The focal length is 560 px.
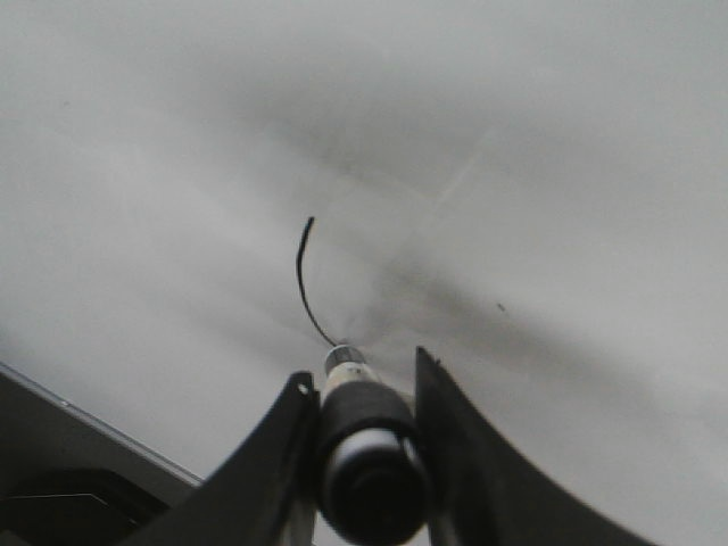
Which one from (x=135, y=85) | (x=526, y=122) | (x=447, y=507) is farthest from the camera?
(x=135, y=85)

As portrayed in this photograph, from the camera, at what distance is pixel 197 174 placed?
0.647 feet

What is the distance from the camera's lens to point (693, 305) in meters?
0.149

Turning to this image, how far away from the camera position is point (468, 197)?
0.516ft

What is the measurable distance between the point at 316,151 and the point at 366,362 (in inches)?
3.76

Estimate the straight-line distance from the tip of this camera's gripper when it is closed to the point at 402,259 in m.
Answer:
0.075

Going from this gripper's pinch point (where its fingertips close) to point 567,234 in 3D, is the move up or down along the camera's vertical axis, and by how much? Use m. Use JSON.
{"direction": "up", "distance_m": 0.039}

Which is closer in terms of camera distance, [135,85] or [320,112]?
[320,112]

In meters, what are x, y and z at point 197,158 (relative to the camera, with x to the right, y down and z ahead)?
(-0.056, -0.035, 0.192)

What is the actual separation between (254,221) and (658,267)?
128mm

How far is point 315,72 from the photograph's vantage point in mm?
152

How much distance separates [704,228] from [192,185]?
0.159 metres

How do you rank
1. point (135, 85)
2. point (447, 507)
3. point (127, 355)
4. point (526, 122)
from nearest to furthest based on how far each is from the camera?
point (447, 507) < point (526, 122) < point (135, 85) < point (127, 355)

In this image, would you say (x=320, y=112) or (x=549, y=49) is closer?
(x=549, y=49)

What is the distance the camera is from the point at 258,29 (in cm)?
15.1

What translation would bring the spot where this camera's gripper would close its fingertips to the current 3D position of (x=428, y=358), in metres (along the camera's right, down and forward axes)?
(0.011, -0.011, 0.002)

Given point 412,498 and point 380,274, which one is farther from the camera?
point 380,274

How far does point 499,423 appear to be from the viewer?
0.217 m

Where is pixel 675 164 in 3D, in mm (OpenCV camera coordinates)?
(72, -22, 128)

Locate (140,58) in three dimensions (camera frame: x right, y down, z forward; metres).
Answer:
(-0.068, -0.062, 0.174)

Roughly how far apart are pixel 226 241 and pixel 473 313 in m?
0.096

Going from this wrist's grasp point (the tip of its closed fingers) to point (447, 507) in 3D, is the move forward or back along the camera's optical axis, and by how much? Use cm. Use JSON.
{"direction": "back", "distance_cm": 4.9}

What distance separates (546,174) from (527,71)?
2.7 centimetres

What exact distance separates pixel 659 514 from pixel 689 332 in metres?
0.095

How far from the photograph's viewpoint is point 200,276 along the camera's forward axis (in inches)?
9.31

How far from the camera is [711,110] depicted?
118mm

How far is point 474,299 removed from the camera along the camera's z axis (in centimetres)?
18.1
